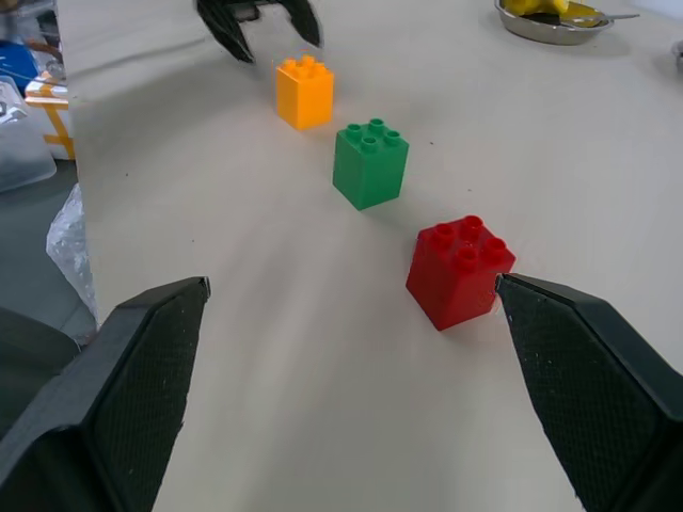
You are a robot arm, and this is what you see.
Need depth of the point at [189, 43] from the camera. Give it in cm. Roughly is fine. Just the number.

43

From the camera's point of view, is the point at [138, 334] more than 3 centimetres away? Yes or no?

yes

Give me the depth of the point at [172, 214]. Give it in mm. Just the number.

246

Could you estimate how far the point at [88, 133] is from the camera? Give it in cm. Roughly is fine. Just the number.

30

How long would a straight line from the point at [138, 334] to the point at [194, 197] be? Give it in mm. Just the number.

204

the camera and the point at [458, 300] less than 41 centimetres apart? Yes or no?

yes

